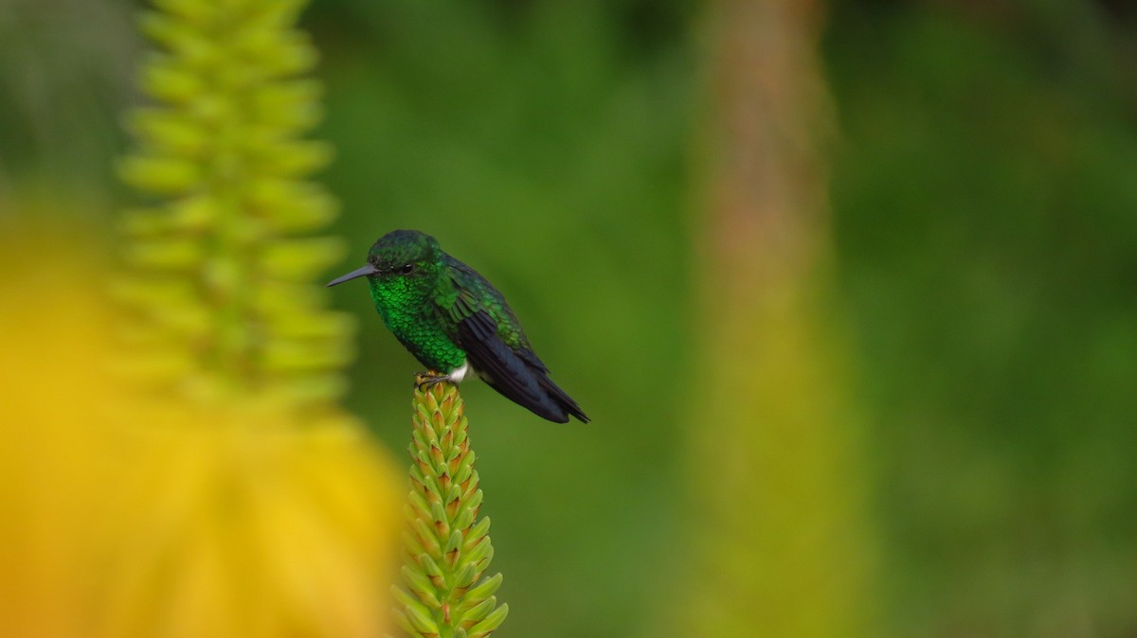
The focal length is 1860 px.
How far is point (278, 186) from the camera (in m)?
0.509
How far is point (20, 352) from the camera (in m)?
0.692
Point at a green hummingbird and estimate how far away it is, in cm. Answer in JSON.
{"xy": [457, 321], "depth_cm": 55.9}
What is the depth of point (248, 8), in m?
0.509
